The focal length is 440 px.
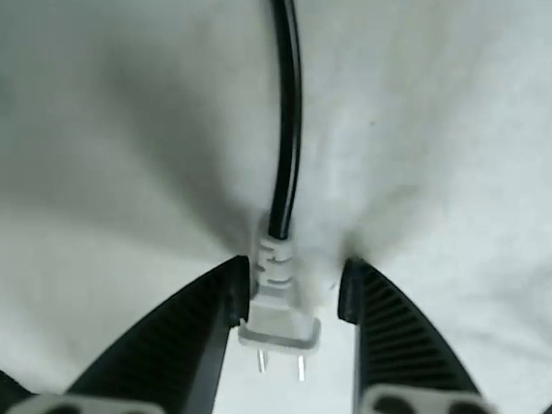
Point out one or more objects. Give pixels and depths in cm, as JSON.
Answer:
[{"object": "plug", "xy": [278, 307], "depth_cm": 12.8}]

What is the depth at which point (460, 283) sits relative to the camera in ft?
0.374

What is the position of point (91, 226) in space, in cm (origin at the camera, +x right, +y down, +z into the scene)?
(-5.1, 0.5, 12.1)

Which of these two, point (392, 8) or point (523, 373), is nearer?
point (392, 8)

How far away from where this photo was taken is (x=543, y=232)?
97mm

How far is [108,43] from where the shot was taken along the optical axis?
8.2cm

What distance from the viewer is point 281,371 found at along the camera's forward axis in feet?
0.532

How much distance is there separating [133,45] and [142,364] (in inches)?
2.44

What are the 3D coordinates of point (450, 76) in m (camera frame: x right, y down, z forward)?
(0.030, -0.022, 0.076)

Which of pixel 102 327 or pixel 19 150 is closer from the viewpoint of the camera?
pixel 19 150

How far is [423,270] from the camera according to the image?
0.371 feet

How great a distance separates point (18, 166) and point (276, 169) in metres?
0.065

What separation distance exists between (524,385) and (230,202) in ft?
0.370

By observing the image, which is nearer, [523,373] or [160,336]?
[160,336]

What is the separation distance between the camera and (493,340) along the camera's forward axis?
5.05 inches

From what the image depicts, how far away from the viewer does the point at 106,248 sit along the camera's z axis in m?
0.127

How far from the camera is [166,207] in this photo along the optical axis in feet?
0.365
